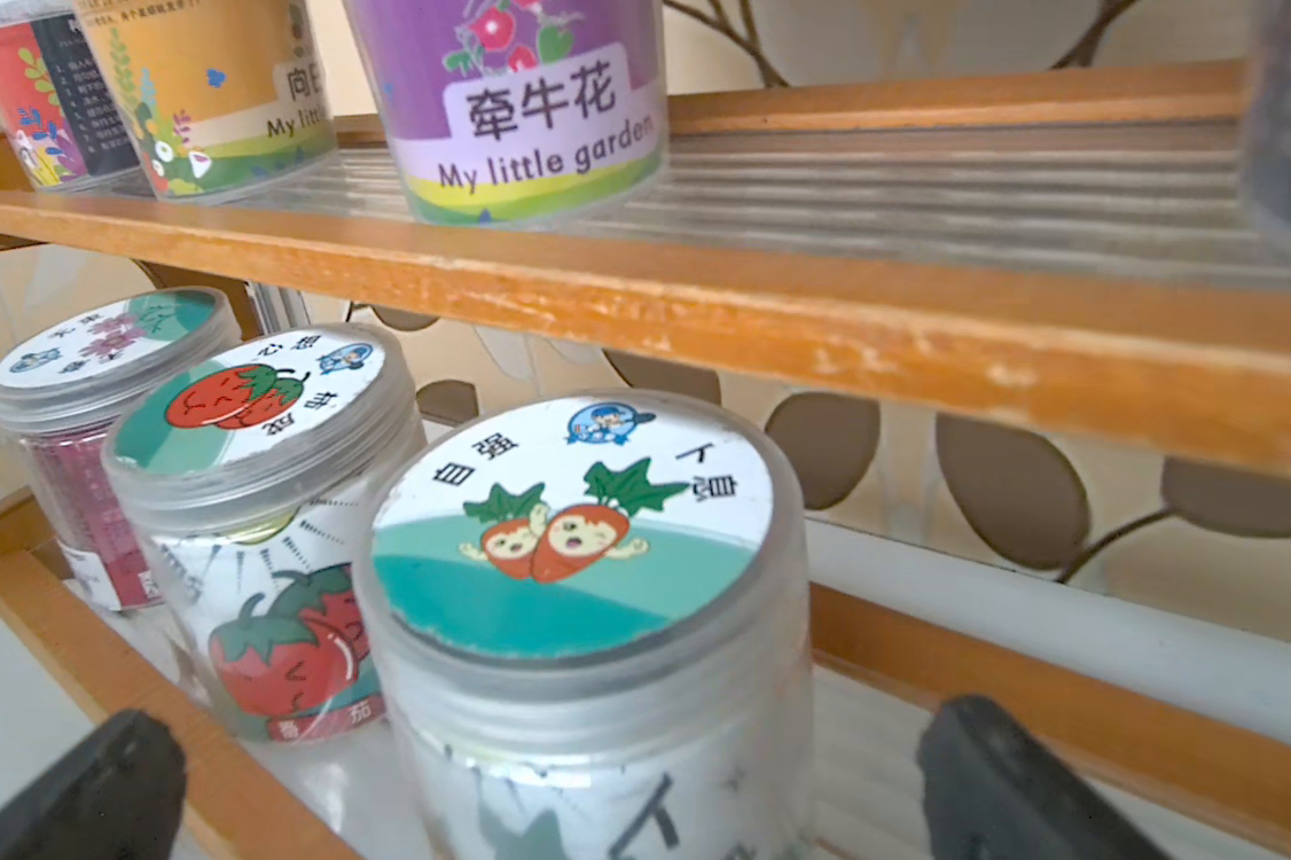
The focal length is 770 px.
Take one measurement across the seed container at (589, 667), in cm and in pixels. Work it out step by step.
Real size ≈ 7.1 cm
Edges: (389, 717), (812, 697)
Size in pixels = √((812 − 389)² + (717 − 697)²) = 423 px
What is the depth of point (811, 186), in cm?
12.5
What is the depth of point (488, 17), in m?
0.12
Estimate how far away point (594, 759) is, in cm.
11.5
